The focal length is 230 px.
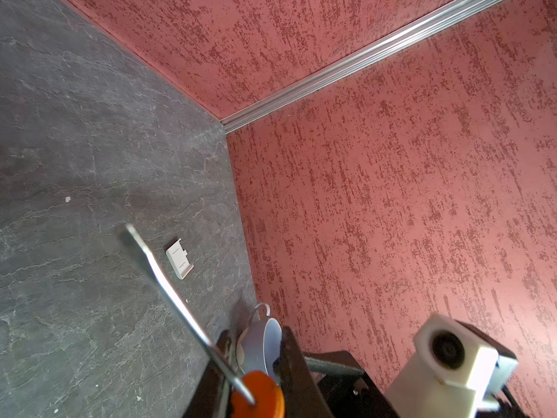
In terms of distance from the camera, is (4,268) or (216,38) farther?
(216,38)

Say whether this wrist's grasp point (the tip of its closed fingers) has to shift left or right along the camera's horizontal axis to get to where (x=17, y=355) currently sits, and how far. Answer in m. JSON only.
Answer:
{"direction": "left", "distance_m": 0.224}

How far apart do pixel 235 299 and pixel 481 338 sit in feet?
1.530

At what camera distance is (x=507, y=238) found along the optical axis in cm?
55.4

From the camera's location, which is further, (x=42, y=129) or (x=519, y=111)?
(x=519, y=111)

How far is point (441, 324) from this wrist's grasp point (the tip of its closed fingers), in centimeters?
14.7

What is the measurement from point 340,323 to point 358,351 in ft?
0.239

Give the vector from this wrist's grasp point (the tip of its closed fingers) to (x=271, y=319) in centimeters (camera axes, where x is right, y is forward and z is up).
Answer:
(-0.8, 42.8, -17.9)

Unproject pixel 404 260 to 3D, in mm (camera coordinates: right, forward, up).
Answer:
(303, 608, -116)

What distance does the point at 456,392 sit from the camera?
0.157 meters

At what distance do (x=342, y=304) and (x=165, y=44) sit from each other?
2.299 ft

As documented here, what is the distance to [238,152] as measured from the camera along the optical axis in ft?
2.516

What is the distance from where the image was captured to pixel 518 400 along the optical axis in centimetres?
53.2

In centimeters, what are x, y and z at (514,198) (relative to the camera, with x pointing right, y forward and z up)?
(49.8, 55.6, 2.1)

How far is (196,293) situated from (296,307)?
1.124ft

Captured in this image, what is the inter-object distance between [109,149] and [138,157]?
4.9 cm

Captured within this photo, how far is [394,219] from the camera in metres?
0.620

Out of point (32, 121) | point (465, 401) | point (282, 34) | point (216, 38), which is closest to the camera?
point (465, 401)

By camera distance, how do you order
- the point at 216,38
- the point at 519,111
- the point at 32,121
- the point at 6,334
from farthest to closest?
the point at 519,111 > the point at 216,38 > the point at 32,121 > the point at 6,334

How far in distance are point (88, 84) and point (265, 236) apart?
0.530 meters

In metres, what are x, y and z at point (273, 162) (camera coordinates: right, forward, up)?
(-0.020, 0.728, 0.135)

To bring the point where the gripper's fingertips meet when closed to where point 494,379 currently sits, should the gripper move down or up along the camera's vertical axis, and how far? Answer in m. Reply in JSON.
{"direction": "down", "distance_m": 0.045}

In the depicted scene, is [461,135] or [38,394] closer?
[38,394]

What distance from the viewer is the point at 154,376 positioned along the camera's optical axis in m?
0.308

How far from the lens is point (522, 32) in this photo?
22.47 inches

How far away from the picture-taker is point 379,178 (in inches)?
25.07

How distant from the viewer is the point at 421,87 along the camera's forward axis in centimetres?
62.1
